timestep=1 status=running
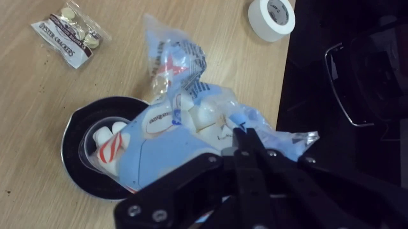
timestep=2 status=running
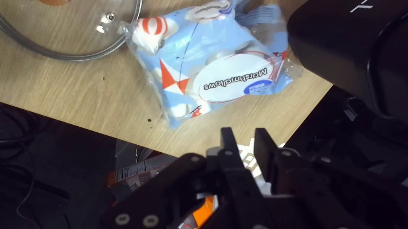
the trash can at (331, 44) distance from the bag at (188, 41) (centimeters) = 16
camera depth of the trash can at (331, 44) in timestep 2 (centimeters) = 26
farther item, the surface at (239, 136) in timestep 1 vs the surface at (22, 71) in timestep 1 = surface at (22, 71) in timestep 1
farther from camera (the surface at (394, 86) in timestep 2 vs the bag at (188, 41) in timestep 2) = bag at (188, 41) in timestep 2
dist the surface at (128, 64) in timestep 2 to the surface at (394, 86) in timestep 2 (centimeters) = 30
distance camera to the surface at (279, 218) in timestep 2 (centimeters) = 8
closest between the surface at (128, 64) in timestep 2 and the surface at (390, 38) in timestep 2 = surface at (390, 38) in timestep 2
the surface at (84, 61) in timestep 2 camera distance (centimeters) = 30
